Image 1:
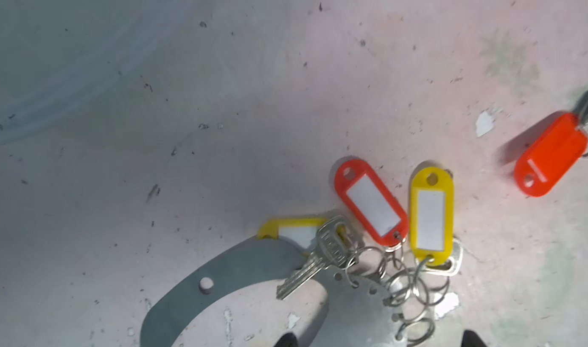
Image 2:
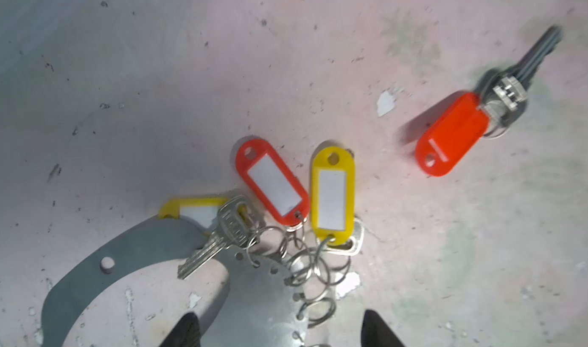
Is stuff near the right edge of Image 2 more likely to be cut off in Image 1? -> yes
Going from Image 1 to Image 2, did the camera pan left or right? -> right
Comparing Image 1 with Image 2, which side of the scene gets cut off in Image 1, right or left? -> right
